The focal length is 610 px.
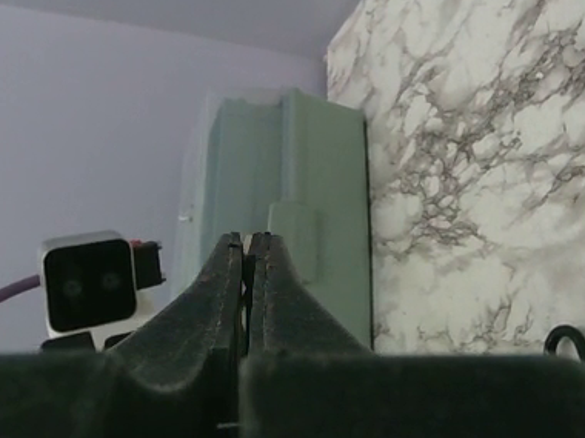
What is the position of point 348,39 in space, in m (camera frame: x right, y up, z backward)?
(0.085, 0.272, -0.897)

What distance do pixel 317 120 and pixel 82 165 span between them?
0.356 m

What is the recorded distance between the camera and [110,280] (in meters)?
0.298

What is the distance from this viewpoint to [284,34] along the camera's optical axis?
3.227 feet

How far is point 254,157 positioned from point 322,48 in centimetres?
37.8

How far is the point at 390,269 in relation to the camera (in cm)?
69.5

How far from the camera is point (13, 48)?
34.47 inches

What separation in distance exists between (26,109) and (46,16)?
0.164 meters

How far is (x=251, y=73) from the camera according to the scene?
1.000m

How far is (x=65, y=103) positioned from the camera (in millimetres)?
881

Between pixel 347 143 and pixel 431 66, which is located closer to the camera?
pixel 431 66

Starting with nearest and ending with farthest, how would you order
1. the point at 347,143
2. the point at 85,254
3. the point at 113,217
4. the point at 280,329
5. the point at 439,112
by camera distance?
the point at 280,329
the point at 85,254
the point at 439,112
the point at 347,143
the point at 113,217

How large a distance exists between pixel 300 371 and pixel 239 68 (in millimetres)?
1000

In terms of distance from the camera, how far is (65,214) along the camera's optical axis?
840 millimetres

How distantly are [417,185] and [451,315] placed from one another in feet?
0.500

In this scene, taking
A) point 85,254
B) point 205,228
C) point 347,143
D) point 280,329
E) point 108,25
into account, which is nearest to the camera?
point 280,329

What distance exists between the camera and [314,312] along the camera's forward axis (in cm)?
9.5

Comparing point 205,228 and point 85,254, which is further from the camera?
point 205,228

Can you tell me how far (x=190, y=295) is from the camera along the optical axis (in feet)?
0.342

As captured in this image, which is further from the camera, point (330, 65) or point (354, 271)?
point (330, 65)

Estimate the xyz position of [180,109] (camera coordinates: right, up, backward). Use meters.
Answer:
(-0.176, 0.173, -0.939)

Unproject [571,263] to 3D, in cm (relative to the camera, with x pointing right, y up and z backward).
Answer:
(19.9, -3.1, -43.4)

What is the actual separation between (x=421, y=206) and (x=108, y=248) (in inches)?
16.36
